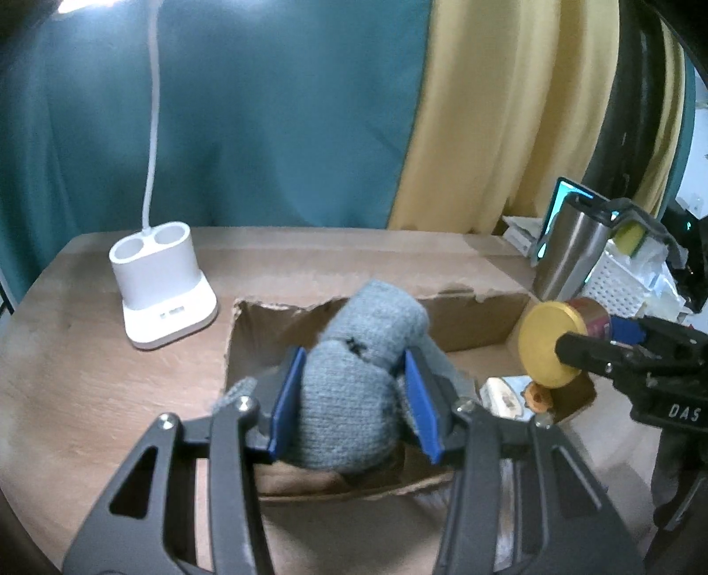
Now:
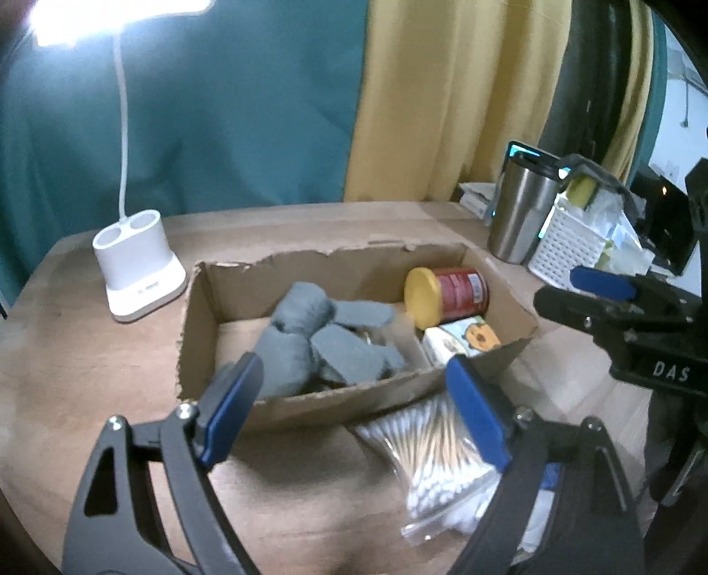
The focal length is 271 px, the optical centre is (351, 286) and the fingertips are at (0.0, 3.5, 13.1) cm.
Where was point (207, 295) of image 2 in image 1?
[252, 340]
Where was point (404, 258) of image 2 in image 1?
[471, 309]
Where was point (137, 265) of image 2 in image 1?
[160, 284]
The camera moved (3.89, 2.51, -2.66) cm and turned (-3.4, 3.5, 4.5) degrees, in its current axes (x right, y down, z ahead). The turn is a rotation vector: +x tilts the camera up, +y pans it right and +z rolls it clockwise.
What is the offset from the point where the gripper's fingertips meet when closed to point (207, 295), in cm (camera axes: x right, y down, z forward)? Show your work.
Same point in image 1: (252, 340)
Lens distortion: large, but it mostly cancels out here
Without the rotation = (252, 340) rotated by (3.4, -3.5, -4.5) degrees = (238, 333)
Parallax in y = 333 - 295 = 38 px
Pixels from centre = 333 - 286 = 47 px
Depth = (focal length * move down - pixels from centre * move ahead) / parallax = (271 * 2.51 - 47 * (-2.66)) / 38 = (680.21 - (-125.02)) / 38 = 805.23 / 38 = 21.2 cm
Right of the camera: about -12.4 cm
Down from the camera: about 0.8 cm
Offset = (right, down, depth) - fingertips = (-12.4, 0.8, 21.2) - (0.0, 3.5, 13.1) = (-12.4, -2.7, 8.1) cm
Between the fingers? no
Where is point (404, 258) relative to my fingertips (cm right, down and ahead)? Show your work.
Same point in image 1: (471, 309)
Lens distortion: too large to triangulate
Depth by eye: about 24.6 cm
Right of the camera = (x - centre x) * depth / focal length = (404 - 351) * 24.6 / 271 = 4.8 cm
Down from the camera = (y - centre y) * depth / focal length = (258 - 286) * 24.6 / 271 = -2.5 cm
Offset = (right, down, depth) - fingertips = (4.8, -2.5, 24.6) - (0.0, 3.5, 13.1) = (4.8, -6.0, 11.5) cm
Between the fingers? no
